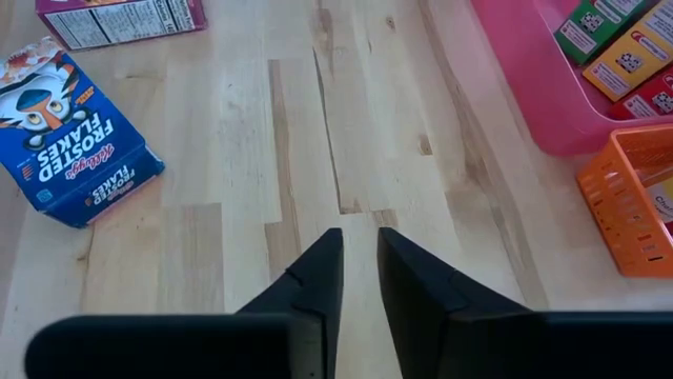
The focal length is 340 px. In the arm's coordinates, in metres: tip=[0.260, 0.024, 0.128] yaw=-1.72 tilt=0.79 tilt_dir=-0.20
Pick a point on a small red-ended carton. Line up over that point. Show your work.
Small red-ended carton: pixel (648, 103)
Where the gripper would land: (339, 298)
Gap right in the image ~ 0.270 m
Gap up in the image ~ 0.161 m
Image right, in the arm's axes = (cos(yaw), sin(yaw)) = (cos(-1.72), sin(-1.72)) = (-0.149, -0.989)
Image up, in the arm's axes = (-sin(yaw), cos(yaw)) = (0.989, -0.149)
Move = gap right * image right + gap up * image up = 0.270 * (-0.149, -0.989) + 0.161 * (0.989, -0.149) = (0.119, -0.291) m
Goal = tip + move = (0.260, 0.024) + (0.119, -0.291) = (0.379, -0.267) m
Length of the move = sqrt(0.119**2 + (-0.291)**2) = 0.314 m
Lined up before the move (within 0.02 m)? 0.314 >= 0.02, so no
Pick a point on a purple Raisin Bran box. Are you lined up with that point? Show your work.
Purple Raisin Bran box: pixel (89, 22)
Where the gripper would land: (339, 298)
Gap right in the image ~ -0.205 m
Gap up in the image ~ 0.206 m
Image right, in the arm's axes = (cos(yaw), sin(yaw)) = (cos(-1.72), sin(-1.72)) = (-0.149, -0.989)
Image up, in the arm's axes = (-sin(yaw), cos(yaw)) = (0.989, -0.149)
Move = gap right * image right + gap up * image up = -0.205 * (-0.149, -0.989) + 0.206 * (0.989, -0.149) = (0.234, 0.172) m
Goal = tip + move = (0.260, 0.024) + (0.234, 0.172) = (0.494, 0.196) m
Length of the move = sqrt(0.234**2 + 0.172**2) = 0.290 m
Lined up (within 0.02 m)? 0.290 >= 0.02, so no
